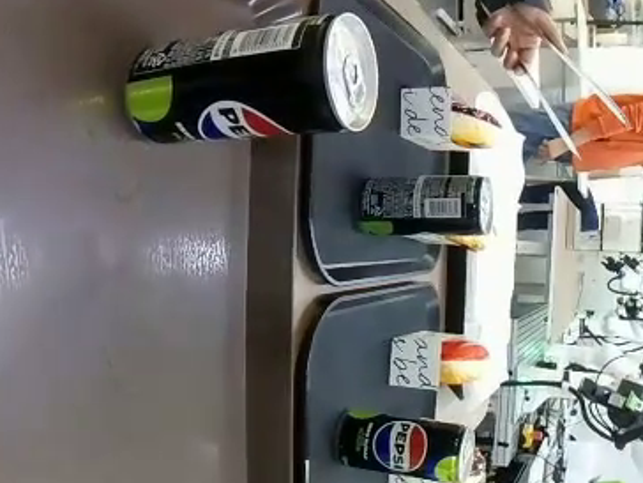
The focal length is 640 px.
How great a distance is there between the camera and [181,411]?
35.3cm

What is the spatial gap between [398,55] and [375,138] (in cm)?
10.6

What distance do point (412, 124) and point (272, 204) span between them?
0.286 meters

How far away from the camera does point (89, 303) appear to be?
29.1cm

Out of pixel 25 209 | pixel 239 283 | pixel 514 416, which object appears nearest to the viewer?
pixel 25 209

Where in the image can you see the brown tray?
(32, 308)

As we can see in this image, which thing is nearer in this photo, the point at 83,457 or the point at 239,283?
the point at 83,457

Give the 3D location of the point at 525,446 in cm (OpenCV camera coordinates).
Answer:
(89.8, 90.1, 261.6)

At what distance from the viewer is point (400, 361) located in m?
0.655

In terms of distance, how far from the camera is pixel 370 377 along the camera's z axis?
603mm

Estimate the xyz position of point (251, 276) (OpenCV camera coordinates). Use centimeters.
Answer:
(-4.6, 2.2, 41.3)

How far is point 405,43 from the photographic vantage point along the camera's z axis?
0.637 meters

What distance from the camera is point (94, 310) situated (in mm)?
295

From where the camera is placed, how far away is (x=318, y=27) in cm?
24.9

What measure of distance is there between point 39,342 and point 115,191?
8.3cm

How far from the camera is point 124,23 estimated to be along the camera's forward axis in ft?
0.991

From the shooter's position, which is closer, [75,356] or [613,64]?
[75,356]

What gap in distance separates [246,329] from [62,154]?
18.2cm
